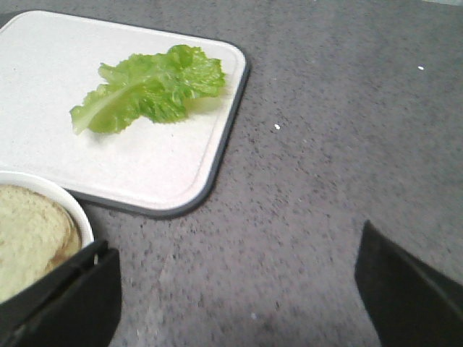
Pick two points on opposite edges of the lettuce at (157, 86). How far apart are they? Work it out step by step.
Physical span ≈ 14.1 cm
Endpoints: (83, 102), (223, 73)
Span in pixels = sqrt((223 - 83)^2 + (102 - 73)^2) = 143 px
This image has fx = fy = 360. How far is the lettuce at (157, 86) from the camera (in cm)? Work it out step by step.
Distance = focal length * physical span / span in pixels = 360 * 14.1 / 143 = 35.5 cm
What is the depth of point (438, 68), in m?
0.436
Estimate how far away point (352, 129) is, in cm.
36.7
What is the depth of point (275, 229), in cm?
29.5
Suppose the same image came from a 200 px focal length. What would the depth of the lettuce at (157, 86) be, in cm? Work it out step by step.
Distance = focal length * physical span / span in pixels = 200 * 14.1 / 143 = 19.7 cm
